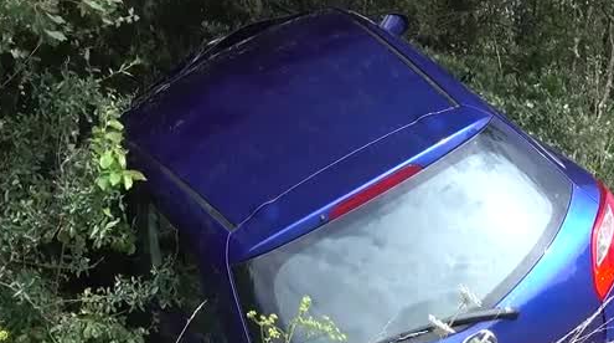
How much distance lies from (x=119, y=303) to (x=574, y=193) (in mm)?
2005

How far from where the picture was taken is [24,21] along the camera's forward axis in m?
3.63

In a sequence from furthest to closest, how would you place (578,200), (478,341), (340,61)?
(340,61) > (578,200) > (478,341)

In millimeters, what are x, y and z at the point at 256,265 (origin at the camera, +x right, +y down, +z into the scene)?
(-185, 342, 3277)

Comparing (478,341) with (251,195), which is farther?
(251,195)

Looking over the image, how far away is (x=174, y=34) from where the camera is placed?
24.2ft

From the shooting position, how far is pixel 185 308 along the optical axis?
144 inches

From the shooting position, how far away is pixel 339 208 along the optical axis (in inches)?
129

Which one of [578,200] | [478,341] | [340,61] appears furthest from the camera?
[340,61]

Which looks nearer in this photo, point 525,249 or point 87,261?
point 525,249

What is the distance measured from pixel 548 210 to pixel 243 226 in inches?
46.6

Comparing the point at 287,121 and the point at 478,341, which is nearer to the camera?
the point at 478,341

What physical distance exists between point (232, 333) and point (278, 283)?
27 centimetres

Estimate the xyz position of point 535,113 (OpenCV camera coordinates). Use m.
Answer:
(1.62, -0.41, 6.26)

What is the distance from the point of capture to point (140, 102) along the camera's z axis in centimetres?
475

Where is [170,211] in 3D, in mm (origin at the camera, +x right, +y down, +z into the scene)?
(-574, 169, 3789)

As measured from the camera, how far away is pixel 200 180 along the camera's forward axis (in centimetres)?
377

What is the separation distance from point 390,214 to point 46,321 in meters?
1.52

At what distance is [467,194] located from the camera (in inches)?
134

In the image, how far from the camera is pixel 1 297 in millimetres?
3785

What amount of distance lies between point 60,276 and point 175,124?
0.86 meters

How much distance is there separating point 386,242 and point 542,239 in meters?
0.59

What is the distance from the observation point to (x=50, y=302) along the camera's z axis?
378cm
